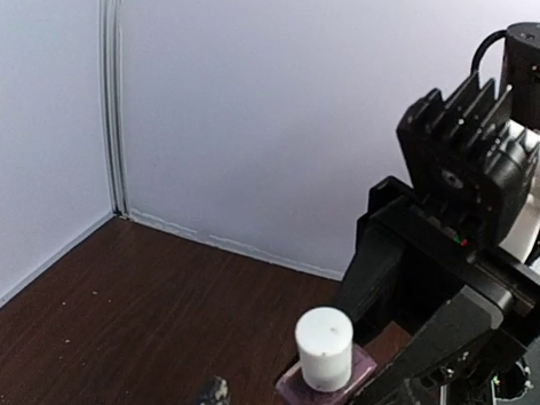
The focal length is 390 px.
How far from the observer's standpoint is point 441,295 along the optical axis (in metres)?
0.146

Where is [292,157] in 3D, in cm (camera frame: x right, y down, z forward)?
(3.9, -8.0, 67.8)

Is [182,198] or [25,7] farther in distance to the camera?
[182,198]

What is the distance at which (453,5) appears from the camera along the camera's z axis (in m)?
0.478

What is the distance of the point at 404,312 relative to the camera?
176 millimetres

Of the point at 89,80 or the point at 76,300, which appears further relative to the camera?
the point at 89,80

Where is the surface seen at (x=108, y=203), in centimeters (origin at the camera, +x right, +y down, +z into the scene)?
(-37.8, 0.2, 84.7)

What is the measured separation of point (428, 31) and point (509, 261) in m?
0.492

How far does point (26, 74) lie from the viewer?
550 mm

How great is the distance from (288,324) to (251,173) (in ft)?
0.944

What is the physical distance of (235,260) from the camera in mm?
725

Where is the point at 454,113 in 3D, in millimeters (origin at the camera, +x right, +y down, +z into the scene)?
(45, -22, 84)

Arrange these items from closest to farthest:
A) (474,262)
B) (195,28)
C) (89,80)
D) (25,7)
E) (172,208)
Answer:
(474,262) → (25,7) → (195,28) → (89,80) → (172,208)

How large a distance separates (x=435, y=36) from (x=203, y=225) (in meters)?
0.582

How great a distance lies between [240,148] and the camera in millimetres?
708

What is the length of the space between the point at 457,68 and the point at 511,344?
49.9 cm

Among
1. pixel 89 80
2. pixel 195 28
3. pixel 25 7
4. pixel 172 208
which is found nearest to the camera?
pixel 25 7

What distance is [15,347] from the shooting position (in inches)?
18.92

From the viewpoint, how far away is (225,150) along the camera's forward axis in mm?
723

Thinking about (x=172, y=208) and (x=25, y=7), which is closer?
(x=25, y=7)

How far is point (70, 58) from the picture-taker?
24.98 inches

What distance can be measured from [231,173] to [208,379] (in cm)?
38.8

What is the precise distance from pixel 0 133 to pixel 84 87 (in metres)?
0.213
